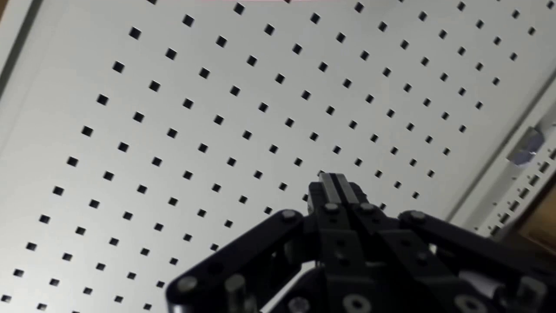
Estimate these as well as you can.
(1) Estimate, in the real 3D scene, the distance from the perforated cabinet door at pixel (195, 117) to the spot at pixel (537, 43). In meters, please. Roughly is fine.
Solution: 0.47 m
(2) farther from camera: the spot at pixel (225, 276) than the spot at pixel (136, 238)?
Solution: no
(3) I'd like to know how much farther the spot at pixel (537, 43) is than the spot at pixel (273, 35) from where the camera is. In meters, please. Roughly is fine.
Solution: 0.08 m
(4) Report the depth value at the perforated cabinet door at pixel (195, 117). In meters, please. Roughly is fine.
Solution: 0.34 m
(5) Distance of the spot at pixel (160, 121) relative to the spot at pixel (225, 276) (meters)? Roughly is fine.
Solution: 0.28 m
(6) What's the range from the camera to the spot at pixel (46, 136) (meters)? Roughly is fine.
Solution: 0.31 m
